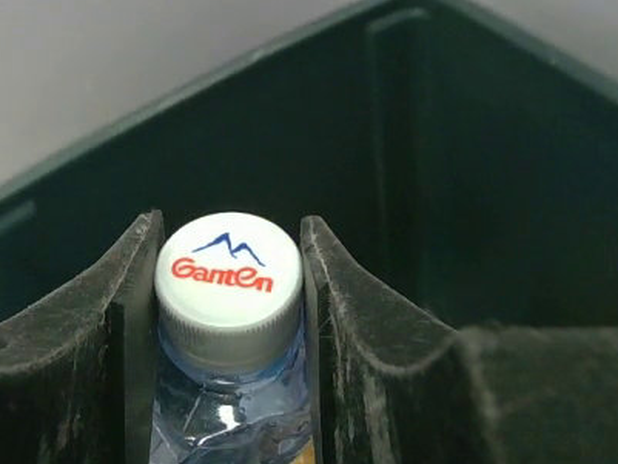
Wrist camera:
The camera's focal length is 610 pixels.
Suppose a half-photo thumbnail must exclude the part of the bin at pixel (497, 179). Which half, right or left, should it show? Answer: left
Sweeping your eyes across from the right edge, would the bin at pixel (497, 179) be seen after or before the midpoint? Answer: before
